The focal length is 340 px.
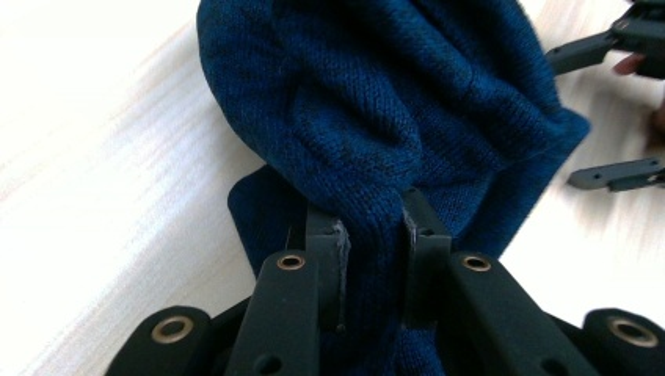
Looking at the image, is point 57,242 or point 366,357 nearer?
point 366,357

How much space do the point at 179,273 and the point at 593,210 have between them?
0.25 m

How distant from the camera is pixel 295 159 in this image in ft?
0.30

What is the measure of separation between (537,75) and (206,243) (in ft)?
0.45

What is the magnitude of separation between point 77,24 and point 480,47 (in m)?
0.18

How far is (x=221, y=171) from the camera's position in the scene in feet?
0.53

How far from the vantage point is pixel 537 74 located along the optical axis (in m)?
0.09

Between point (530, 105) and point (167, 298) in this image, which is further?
point (167, 298)

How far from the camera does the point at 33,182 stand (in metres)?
0.14

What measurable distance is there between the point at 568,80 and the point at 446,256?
251 millimetres

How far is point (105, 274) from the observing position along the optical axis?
0.447 ft

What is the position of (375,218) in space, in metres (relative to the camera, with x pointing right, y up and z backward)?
(0.011, -0.007, -0.084)

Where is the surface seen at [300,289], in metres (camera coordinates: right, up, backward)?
(-0.006, -0.019, -0.064)

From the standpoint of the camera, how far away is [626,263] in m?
0.21

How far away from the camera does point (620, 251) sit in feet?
0.71

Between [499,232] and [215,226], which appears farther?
[215,226]

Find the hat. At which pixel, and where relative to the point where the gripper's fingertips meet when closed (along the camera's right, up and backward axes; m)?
[408,110], offset (0.012, 0.030, 0.017)

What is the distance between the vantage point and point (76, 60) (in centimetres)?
15.9
